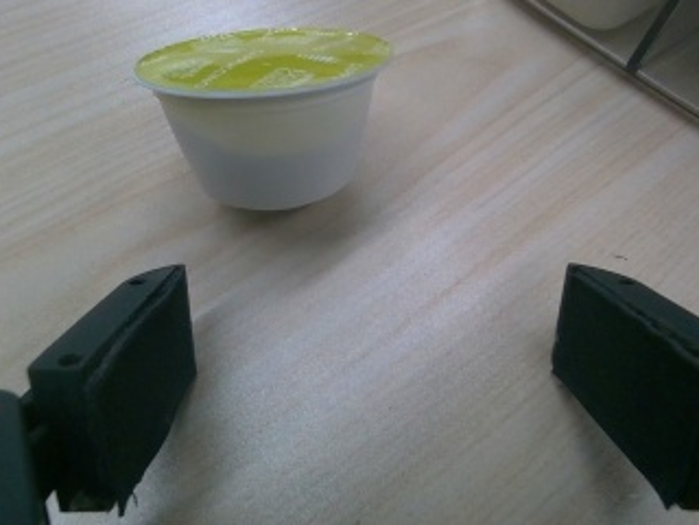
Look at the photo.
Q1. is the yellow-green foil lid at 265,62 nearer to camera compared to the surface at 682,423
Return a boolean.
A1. false

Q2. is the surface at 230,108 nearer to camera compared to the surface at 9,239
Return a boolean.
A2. true

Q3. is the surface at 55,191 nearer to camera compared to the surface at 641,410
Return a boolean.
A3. false

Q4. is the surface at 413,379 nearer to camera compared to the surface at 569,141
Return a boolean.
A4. true

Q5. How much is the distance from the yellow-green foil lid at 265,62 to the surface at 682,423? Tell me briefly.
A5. Roughly 9.1 centimeters in a straight line.

